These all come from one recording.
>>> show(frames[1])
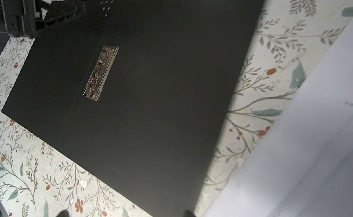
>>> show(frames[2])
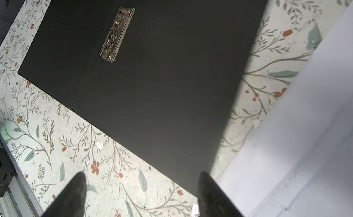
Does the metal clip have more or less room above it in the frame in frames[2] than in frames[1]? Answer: less
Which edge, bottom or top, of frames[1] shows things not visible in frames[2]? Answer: top
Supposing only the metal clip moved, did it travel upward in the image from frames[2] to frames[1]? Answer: no
